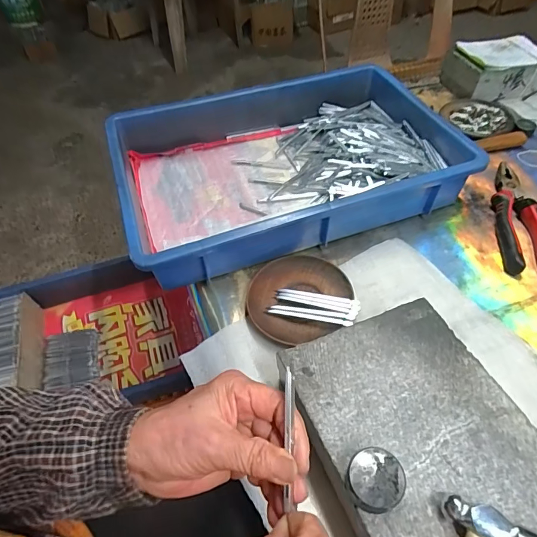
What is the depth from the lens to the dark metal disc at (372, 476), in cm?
27.8
